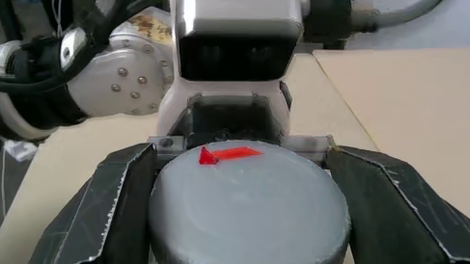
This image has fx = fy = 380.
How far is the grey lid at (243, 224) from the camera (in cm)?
8.1
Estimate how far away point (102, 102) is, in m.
0.23
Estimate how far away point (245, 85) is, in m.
0.14
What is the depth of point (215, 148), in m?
0.10
